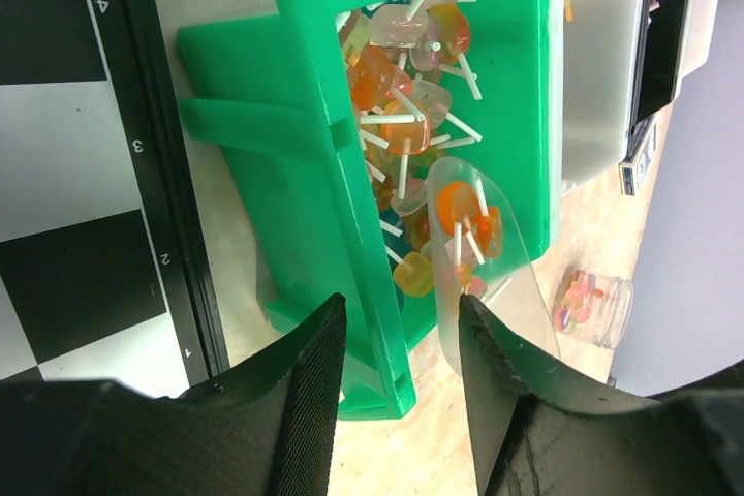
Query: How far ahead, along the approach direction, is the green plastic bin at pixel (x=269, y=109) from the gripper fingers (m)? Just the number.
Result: 0.018
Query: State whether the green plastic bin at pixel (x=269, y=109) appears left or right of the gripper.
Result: left
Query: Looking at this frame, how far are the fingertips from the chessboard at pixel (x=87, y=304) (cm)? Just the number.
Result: 9.3
